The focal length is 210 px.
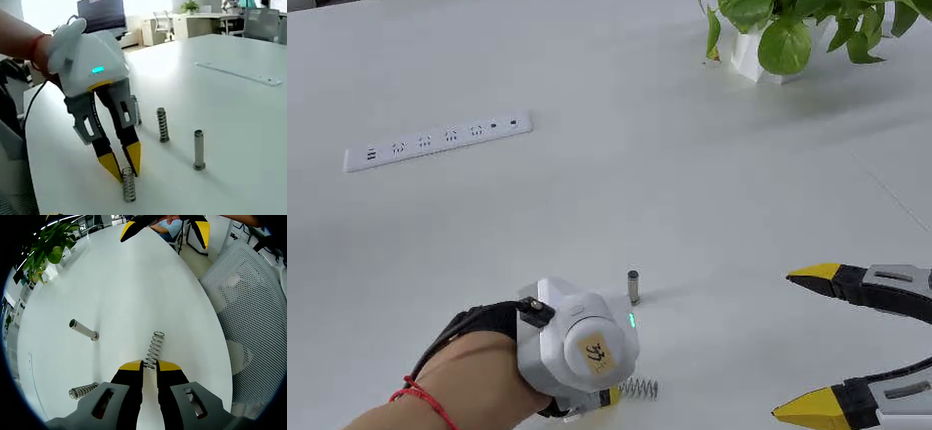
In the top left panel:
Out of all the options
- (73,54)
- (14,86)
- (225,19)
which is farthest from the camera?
(225,19)

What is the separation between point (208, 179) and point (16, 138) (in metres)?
0.412

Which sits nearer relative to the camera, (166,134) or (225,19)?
(166,134)

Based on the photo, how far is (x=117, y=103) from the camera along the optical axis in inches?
10.30

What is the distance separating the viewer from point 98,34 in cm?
20.4

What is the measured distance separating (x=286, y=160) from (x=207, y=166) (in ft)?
0.402

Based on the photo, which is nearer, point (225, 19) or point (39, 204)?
point (39, 204)

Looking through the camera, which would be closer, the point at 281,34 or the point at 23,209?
the point at 23,209

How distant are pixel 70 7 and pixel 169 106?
4.200m

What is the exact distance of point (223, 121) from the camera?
1.193 feet

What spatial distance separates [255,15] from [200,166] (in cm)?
269.6

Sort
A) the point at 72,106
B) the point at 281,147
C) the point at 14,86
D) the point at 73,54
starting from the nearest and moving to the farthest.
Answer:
the point at 73,54 → the point at 72,106 → the point at 281,147 → the point at 14,86

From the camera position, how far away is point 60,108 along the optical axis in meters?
0.540

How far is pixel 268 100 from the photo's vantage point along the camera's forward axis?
1.337 feet

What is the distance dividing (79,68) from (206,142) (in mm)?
227

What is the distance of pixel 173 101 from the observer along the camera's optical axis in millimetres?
469

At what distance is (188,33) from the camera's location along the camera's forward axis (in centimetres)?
370.6

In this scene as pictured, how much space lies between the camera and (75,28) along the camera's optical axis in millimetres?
184

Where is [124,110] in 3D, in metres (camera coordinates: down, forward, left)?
(0.003, 0.270, 0.025)

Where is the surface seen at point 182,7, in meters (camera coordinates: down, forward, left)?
(-2.282, 4.255, -0.841)

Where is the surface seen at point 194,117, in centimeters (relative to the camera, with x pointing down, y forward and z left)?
(2.0, 39.1, -9.8)

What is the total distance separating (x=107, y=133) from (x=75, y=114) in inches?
5.96

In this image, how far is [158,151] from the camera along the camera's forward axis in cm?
31.9
